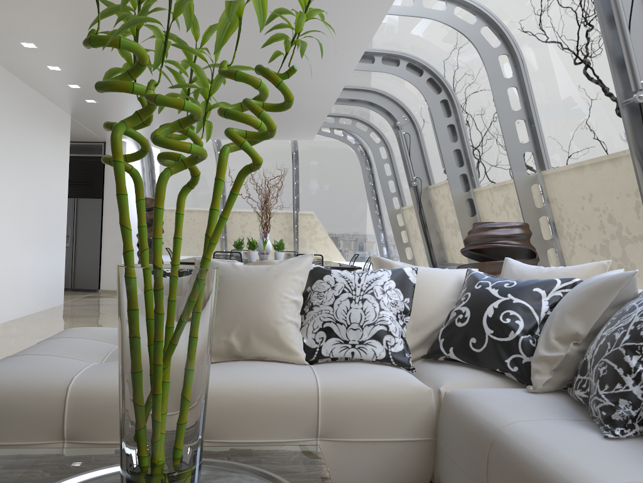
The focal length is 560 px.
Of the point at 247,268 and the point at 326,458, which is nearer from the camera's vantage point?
the point at 326,458

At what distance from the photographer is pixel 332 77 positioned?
6235mm

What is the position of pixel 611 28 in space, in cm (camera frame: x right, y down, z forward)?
(177, -130, 341)

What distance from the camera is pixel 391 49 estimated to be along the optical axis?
6.26m

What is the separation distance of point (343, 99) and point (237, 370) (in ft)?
20.4

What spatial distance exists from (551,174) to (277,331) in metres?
3.35

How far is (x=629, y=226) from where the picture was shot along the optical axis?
157 inches

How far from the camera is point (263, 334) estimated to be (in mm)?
2425

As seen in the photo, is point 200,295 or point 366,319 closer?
point 200,295

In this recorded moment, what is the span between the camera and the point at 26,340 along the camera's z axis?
5405 millimetres

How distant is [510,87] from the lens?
5219 mm

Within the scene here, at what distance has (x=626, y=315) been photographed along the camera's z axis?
1.75 meters

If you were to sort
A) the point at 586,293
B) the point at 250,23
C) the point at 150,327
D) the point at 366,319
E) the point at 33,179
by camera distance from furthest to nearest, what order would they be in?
1. the point at 33,179
2. the point at 250,23
3. the point at 366,319
4. the point at 586,293
5. the point at 150,327

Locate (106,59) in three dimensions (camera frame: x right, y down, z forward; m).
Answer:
(-2.27, -1.92, 5.87)

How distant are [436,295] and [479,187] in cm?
401

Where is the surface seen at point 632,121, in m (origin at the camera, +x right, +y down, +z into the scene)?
(1.91, -0.73, 3.42)

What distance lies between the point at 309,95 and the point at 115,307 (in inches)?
168

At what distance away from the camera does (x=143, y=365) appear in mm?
1045

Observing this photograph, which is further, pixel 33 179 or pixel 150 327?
pixel 33 179

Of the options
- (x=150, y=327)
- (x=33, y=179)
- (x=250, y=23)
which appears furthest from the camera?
(x=33, y=179)

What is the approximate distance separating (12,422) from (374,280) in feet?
5.10

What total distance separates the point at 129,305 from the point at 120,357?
0.36 feet

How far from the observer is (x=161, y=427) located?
105 cm
